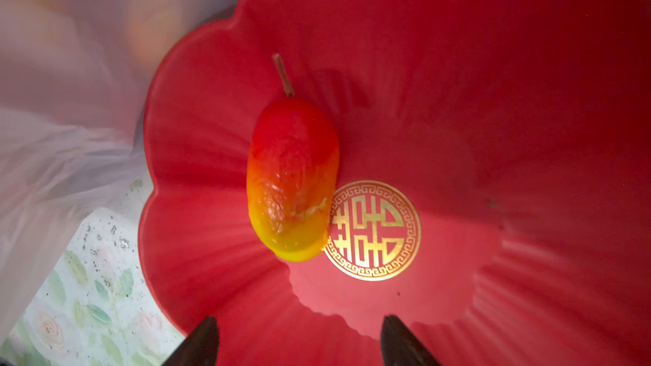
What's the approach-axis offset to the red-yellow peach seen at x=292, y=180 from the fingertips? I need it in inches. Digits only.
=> 1.5
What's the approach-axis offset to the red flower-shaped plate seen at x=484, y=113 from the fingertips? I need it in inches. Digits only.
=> 2.1
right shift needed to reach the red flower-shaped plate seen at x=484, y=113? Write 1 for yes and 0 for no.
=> 1
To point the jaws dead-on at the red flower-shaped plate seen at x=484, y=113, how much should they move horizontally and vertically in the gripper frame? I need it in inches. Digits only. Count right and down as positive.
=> (3.5, -2.7)
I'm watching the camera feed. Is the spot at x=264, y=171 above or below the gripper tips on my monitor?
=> above
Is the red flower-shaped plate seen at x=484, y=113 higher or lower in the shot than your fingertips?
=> higher
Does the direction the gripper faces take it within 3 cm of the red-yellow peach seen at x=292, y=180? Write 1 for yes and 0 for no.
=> 0
